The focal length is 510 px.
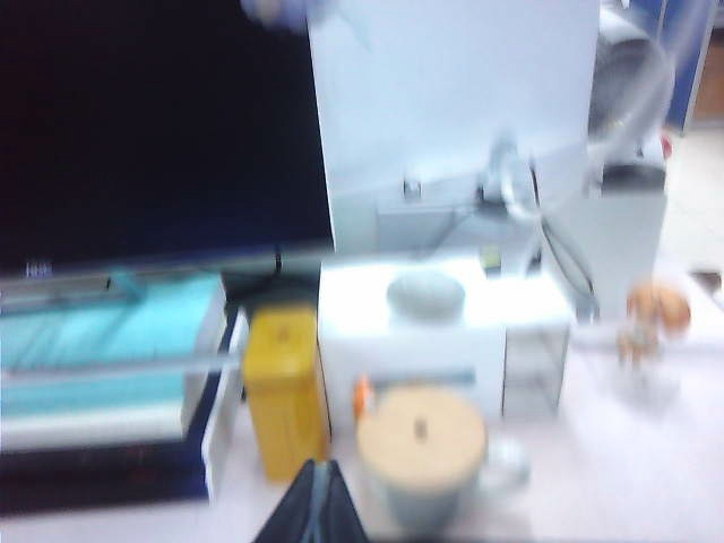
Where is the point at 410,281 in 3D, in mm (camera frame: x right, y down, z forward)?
(38, 10, 474)

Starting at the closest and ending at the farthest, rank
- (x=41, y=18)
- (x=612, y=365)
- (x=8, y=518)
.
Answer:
(x=41, y=18), (x=8, y=518), (x=612, y=365)

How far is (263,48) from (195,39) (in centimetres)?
5.1

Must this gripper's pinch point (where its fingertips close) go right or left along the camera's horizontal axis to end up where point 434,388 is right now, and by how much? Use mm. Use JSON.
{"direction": "right", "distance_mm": 68}

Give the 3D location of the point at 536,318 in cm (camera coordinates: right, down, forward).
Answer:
(15.3, 4.4, 46.8)

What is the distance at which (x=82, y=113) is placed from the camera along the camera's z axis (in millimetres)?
411

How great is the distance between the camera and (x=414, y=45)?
503 millimetres

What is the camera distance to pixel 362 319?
0.487 metres

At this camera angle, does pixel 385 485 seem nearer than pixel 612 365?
Yes

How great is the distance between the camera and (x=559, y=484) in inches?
18.11

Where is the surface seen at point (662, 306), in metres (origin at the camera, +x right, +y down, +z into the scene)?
(0.275, 0.034, 0.484)

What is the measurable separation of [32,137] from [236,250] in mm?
184

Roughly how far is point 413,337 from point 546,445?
0.173 meters

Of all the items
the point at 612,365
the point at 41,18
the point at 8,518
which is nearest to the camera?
the point at 41,18

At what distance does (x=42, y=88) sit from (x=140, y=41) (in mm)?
88

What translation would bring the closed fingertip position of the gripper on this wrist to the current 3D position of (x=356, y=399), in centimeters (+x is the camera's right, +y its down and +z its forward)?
(-0.1, 7.4, 34.6)

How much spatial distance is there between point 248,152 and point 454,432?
0.940ft

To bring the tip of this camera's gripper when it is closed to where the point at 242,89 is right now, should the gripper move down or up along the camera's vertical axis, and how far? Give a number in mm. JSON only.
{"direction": "up", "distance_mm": 181}

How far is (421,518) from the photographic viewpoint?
0.401m

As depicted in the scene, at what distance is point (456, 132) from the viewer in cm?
54.9

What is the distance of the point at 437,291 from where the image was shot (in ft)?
1.499

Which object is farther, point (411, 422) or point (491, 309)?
point (491, 309)

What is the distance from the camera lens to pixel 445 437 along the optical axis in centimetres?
40.9

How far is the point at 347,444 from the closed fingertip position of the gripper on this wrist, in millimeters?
443

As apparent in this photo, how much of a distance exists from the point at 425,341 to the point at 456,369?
0.145 ft

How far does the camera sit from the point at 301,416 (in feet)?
1.432

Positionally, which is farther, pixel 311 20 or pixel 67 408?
pixel 67 408
